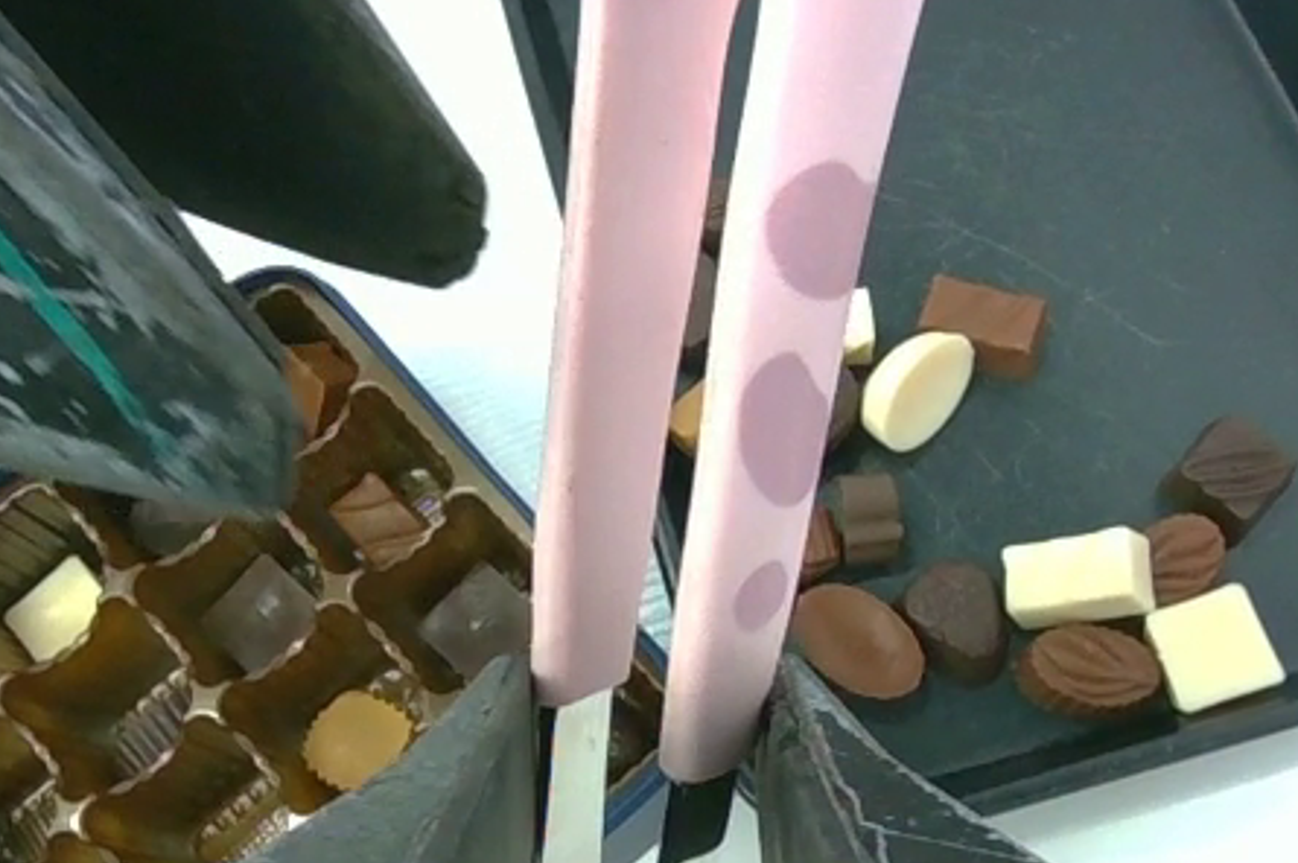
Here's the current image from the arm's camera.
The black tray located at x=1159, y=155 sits 38.8 centimeters from the camera.
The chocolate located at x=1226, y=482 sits 33.4 centimeters from the camera.
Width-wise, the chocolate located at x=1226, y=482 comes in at 2.5 centimeters.
